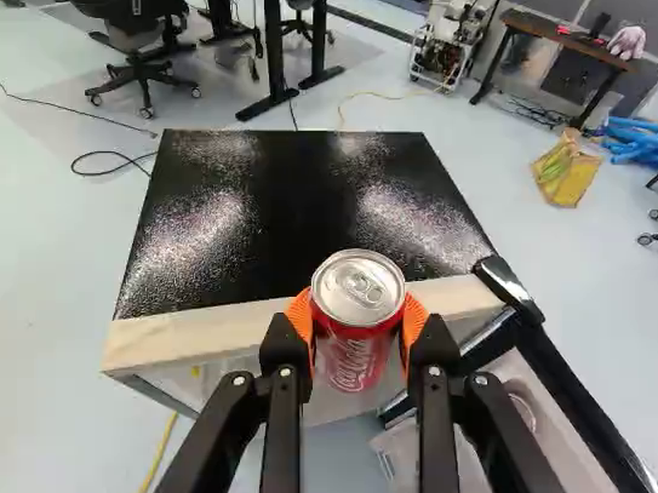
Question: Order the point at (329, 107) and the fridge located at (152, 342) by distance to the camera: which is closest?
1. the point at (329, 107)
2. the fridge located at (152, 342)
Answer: 2

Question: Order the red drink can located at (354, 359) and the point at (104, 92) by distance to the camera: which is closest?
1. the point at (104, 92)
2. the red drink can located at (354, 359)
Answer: 2

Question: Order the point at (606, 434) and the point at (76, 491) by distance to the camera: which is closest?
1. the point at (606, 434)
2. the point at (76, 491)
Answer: 1

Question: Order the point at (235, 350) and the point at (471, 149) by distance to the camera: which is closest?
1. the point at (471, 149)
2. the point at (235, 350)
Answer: 2

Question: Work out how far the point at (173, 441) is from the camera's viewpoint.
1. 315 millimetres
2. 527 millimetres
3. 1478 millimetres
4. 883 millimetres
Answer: 4

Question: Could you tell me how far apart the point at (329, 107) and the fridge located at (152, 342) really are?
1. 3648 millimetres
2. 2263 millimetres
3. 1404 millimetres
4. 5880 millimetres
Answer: 2

